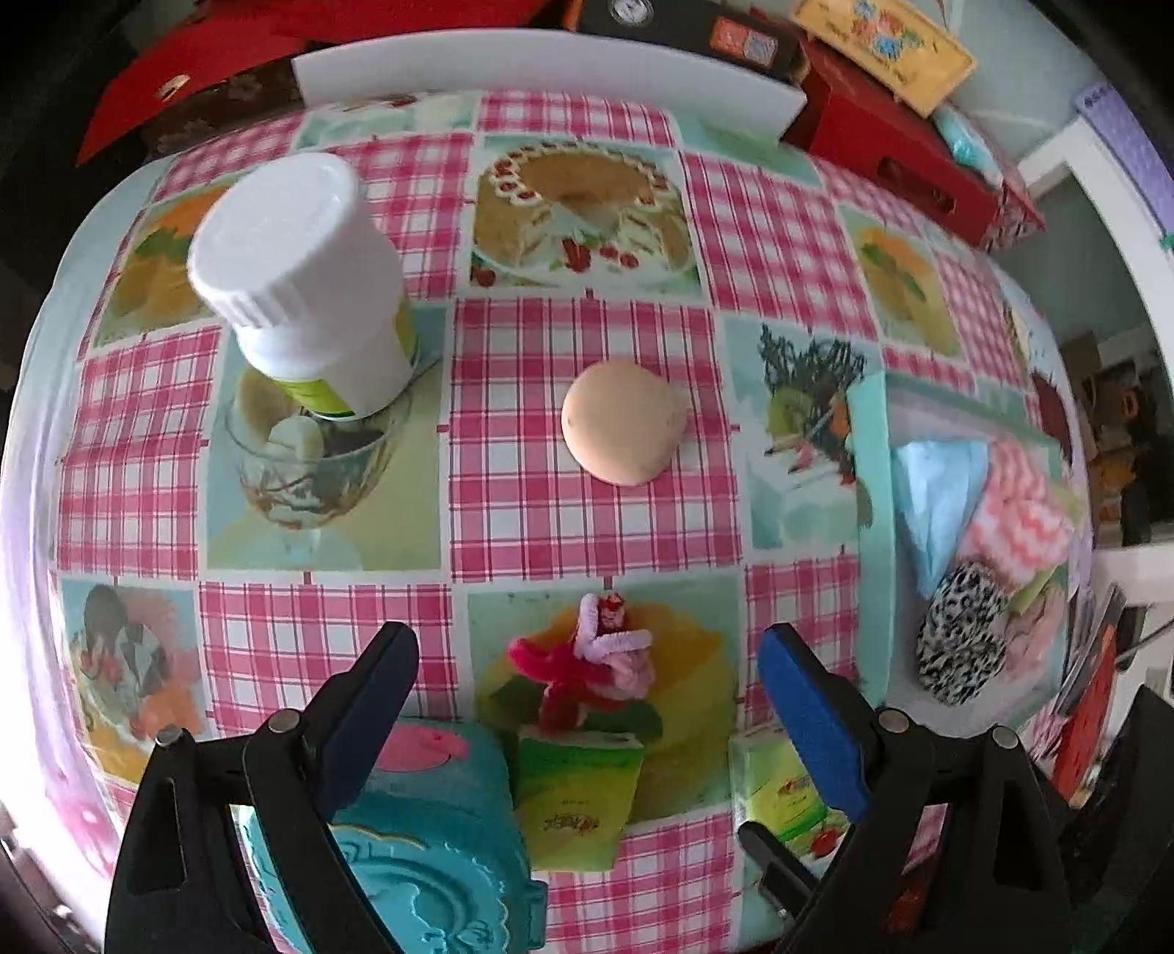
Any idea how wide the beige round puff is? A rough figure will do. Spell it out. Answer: five centimetres
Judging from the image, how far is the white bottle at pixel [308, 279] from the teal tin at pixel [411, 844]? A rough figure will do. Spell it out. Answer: thirteen centimetres
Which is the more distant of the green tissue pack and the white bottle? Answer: the green tissue pack
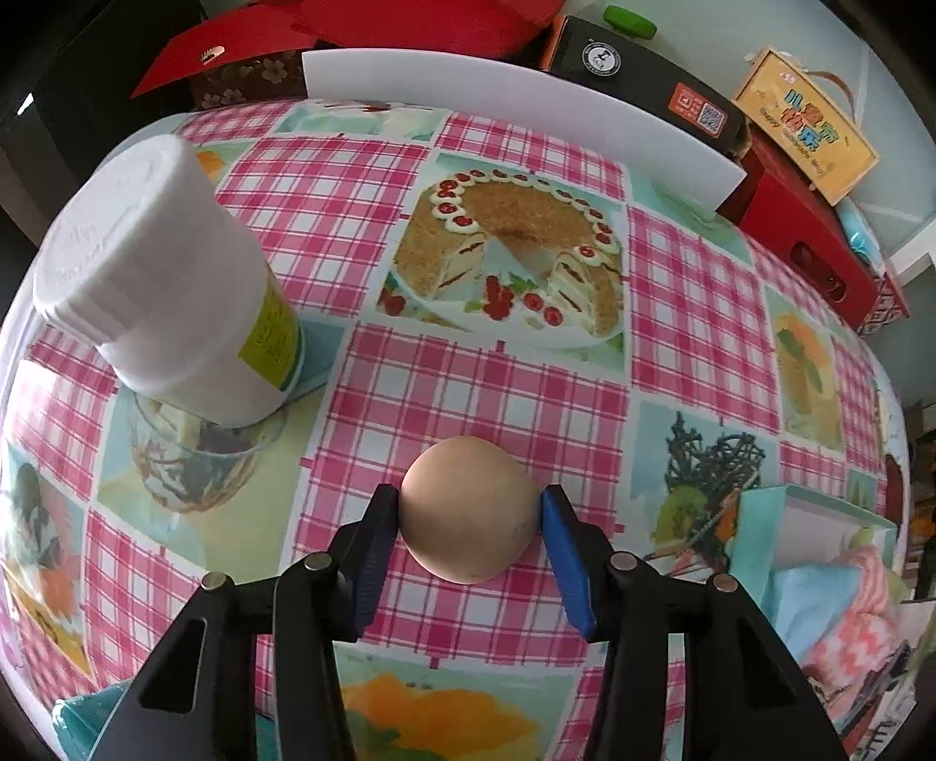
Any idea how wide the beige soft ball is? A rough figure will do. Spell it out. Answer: five centimetres
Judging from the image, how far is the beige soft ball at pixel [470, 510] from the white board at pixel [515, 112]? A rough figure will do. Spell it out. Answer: twenty-nine centimetres
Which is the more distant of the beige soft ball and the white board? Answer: the white board
